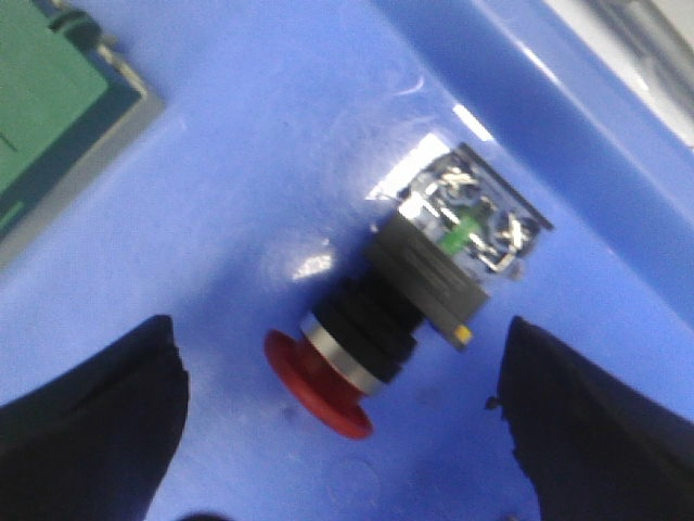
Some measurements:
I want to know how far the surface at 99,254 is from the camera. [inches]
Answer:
~6.9 inches
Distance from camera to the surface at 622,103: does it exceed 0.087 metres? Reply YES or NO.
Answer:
YES
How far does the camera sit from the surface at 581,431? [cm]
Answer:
~8.4 centimetres
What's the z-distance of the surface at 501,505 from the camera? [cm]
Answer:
~16.5 centimetres
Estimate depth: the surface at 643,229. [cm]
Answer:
~15.1 centimetres
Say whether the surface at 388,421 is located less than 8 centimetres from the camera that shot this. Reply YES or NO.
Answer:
NO
